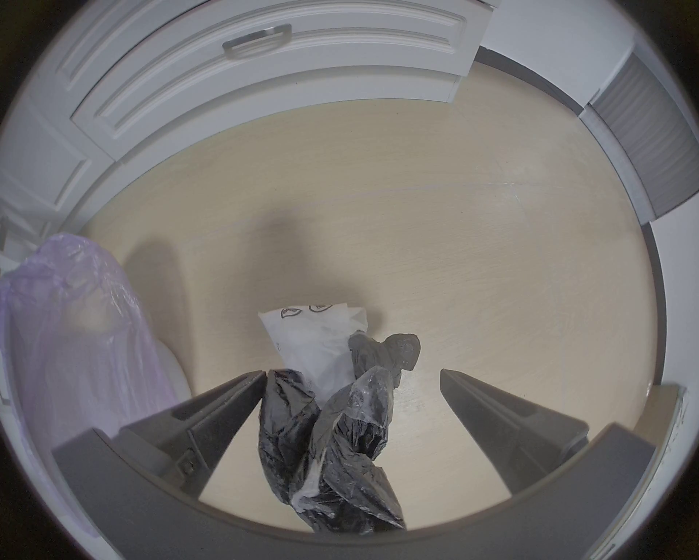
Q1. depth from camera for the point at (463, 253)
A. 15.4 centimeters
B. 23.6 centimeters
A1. B. 23.6 centimeters

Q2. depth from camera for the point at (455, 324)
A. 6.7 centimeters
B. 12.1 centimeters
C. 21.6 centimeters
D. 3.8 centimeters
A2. C. 21.6 centimeters

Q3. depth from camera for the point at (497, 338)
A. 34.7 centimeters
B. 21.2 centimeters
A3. B. 21.2 centimeters

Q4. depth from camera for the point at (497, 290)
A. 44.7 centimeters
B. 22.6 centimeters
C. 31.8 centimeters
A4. B. 22.6 centimeters

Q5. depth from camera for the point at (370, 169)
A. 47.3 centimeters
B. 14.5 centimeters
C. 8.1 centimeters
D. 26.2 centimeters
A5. D. 26.2 centimeters

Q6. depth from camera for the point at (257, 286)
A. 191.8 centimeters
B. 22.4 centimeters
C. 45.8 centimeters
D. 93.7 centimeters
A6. B. 22.4 centimeters

